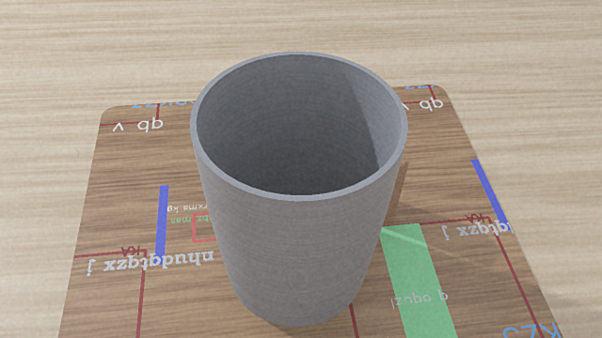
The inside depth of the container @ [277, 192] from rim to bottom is 113 mm.
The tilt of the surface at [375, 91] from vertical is 0°.
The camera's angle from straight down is 41°.
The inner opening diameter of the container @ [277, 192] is 86 mm.
